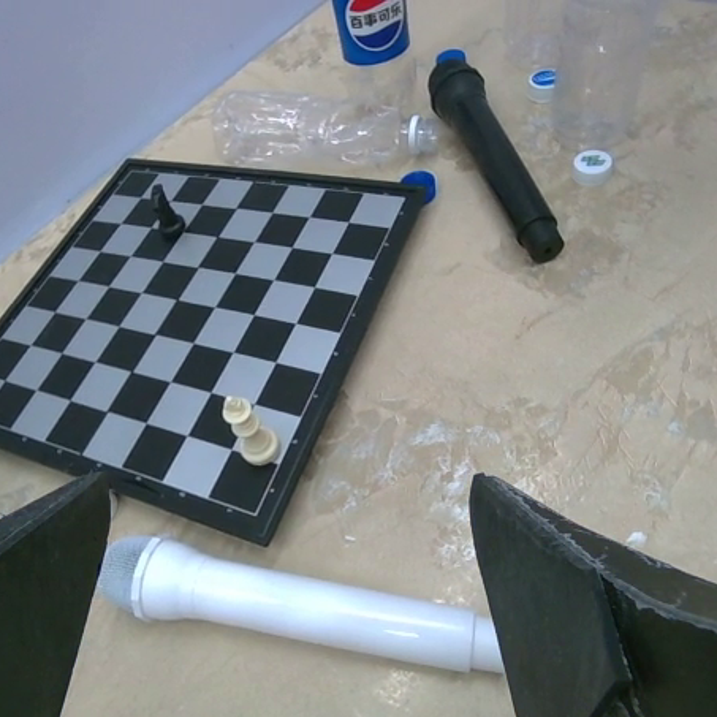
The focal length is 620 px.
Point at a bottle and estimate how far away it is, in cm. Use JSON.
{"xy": [292, 130], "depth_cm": 59.3}
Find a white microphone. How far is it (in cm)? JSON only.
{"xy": [159, 578], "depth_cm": 34.1}
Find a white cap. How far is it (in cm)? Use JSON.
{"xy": [594, 165], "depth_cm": 49.0}
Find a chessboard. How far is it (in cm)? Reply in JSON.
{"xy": [106, 372], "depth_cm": 46.6}
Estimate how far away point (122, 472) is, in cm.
41.3
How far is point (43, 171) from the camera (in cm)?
62.8
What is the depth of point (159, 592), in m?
0.340
